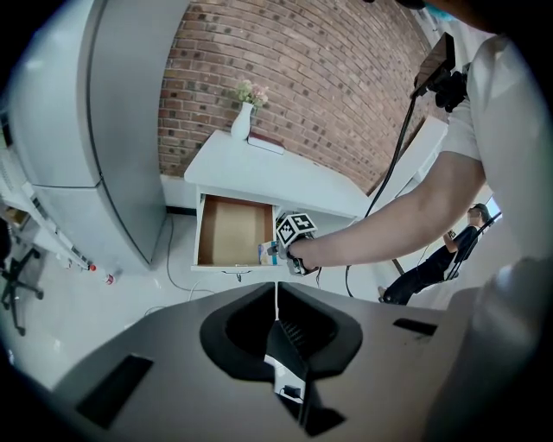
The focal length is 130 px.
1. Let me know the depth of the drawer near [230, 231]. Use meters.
Approx. 0.563 meters
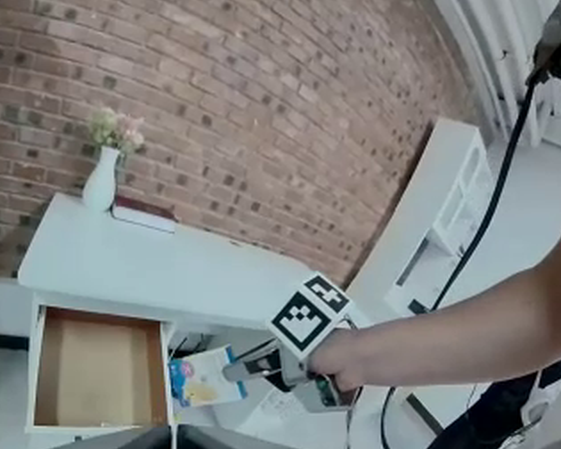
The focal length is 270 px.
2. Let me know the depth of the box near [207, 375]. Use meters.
Approx. 0.383 meters
